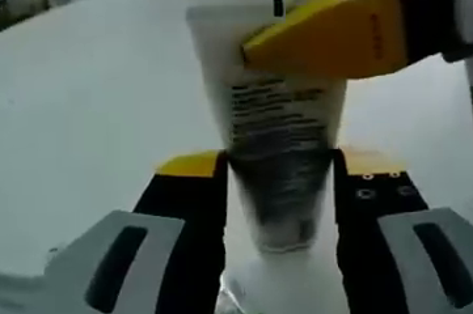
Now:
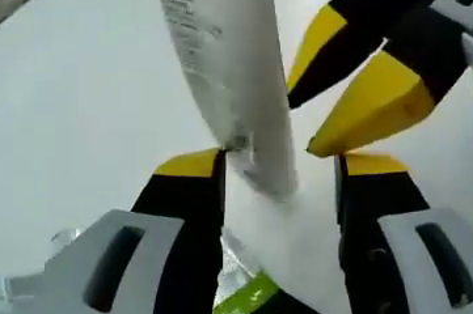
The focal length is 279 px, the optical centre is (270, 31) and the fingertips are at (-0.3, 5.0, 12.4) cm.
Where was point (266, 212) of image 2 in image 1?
[270, 263]
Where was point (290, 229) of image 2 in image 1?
[294, 278]
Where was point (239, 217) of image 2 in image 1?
[244, 265]
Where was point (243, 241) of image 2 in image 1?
[244, 287]
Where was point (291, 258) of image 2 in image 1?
[293, 304]
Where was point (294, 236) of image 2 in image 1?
[298, 284]
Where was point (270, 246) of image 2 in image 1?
[272, 293]
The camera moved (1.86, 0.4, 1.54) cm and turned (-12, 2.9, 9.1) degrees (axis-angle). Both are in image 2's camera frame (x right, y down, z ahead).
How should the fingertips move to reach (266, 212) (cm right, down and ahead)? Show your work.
In image 1: (270, 263)
Lens distortion: too large to triangulate
Depth by eye ≈ 16.3 cm
Right of the camera ≈ -0.3 cm
Down from the camera ≈ 12.5 cm
From the fingertips = (right, down, depth) - fingertips = (-0.3, 12.5, 16.3) - (-0.3, 5.0, 12.4) = (0.0, 7.5, 3.9) cm
Would closing now pinch that exact spot? no
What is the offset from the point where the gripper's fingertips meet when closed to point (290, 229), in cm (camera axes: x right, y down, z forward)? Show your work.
In image 1: (294, 278)
Lens distortion: too large to triangulate
Depth by eye ≈ 15.0 cm
Right of the camera ≈ 1.3 cm
Down from the camera ≈ 13.1 cm
From the fingertips = (right, down, depth) - fingertips = (1.3, 13.1, 15.0) - (-0.3, 5.0, 12.4) = (1.6, 8.1, 2.6) cm
Would closing now pinch that exact spot? no
